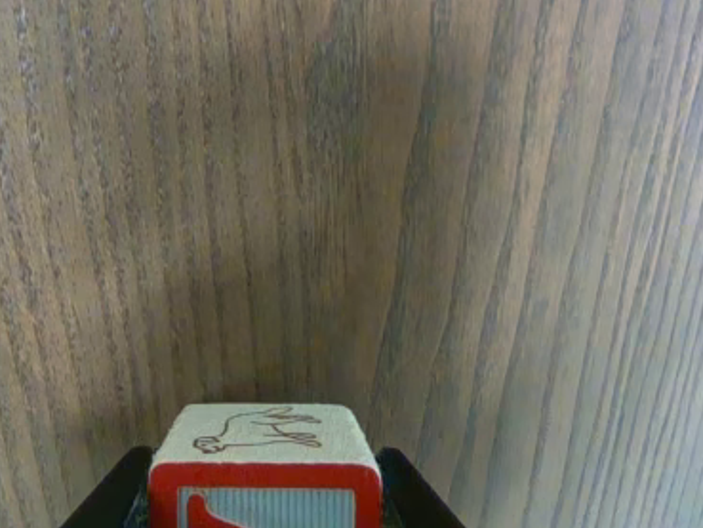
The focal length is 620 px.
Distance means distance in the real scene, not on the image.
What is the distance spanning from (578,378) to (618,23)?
8.3cm

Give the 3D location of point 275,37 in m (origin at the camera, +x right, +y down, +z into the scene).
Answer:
(-0.012, -0.035, 0.094)

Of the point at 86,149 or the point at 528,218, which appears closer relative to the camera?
the point at 86,149

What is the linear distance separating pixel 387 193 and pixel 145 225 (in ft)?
0.147

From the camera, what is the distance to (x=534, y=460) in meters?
0.167

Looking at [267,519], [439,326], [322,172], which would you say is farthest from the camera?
[439,326]

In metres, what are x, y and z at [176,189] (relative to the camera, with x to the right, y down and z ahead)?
(-0.027, -0.012, 0.093)

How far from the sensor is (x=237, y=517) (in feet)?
0.252

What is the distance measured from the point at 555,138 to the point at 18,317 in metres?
0.107

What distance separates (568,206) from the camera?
0.142 m

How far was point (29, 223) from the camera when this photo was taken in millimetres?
83

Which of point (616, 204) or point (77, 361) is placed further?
point (616, 204)

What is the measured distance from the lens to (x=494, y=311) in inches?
5.53

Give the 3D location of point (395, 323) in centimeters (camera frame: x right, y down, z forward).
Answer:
(0.8, 1.2, 12.6)

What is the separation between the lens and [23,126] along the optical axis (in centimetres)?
7.8

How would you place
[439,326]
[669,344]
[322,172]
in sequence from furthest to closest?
[669,344] > [439,326] > [322,172]

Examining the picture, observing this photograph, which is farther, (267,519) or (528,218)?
(528,218)

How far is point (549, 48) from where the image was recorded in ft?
0.409

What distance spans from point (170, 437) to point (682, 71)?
0.438 ft

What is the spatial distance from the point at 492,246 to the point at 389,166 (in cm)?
3.3

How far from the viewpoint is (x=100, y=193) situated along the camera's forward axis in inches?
3.41

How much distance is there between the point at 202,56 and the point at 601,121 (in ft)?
0.291

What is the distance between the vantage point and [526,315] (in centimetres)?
14.7
